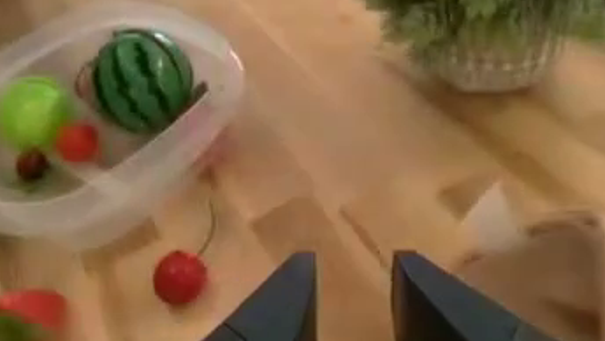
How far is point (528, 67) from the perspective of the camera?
323 millimetres

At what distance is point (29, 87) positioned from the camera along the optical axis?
1.151ft

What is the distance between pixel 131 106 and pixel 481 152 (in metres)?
0.20

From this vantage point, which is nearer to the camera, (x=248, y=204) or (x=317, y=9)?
(x=248, y=204)

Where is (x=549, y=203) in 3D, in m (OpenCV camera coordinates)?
(0.126, 0.017, 0.289)

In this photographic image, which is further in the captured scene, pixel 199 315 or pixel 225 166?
pixel 225 166

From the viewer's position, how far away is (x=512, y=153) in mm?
314

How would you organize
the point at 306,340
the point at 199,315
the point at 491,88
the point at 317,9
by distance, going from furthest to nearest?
the point at 317,9, the point at 491,88, the point at 199,315, the point at 306,340

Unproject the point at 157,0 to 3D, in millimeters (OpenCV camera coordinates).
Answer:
(-124, -145, 489)

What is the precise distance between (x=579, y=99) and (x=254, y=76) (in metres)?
0.21

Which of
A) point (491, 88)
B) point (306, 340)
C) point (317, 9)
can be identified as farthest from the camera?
point (317, 9)

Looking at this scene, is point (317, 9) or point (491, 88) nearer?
point (491, 88)

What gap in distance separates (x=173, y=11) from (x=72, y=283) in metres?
0.19

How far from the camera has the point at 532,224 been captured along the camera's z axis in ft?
0.74

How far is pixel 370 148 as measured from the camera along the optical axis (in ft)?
1.09

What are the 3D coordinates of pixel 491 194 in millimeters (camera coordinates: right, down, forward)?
(78, 10, 235)

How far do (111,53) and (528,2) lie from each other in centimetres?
22.6

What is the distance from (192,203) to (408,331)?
250 mm

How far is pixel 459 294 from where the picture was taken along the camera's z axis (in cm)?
8.4

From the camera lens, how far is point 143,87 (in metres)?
0.33

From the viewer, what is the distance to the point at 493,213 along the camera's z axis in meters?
0.23

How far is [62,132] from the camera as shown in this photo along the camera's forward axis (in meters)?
0.34

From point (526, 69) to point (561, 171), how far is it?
63 millimetres
